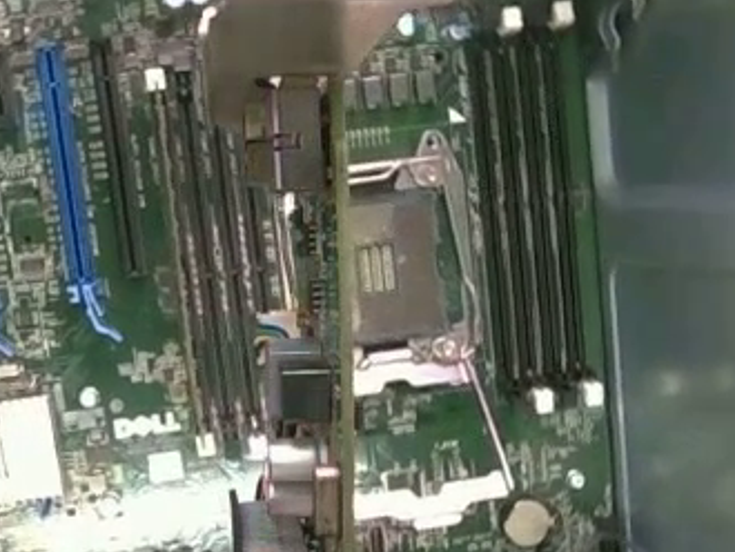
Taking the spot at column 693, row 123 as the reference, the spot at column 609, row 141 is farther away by 5.9 centimetres.
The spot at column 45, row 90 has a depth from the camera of 31.8 centimetres.
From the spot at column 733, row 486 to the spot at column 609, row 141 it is 13.8 centimetres.
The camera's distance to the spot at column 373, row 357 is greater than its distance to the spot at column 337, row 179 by 23.0 centimetres.
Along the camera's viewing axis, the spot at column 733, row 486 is 29.7 centimetres out.
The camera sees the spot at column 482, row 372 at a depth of 36.6 centimetres.
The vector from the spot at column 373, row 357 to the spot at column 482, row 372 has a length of 4.6 centimetres.
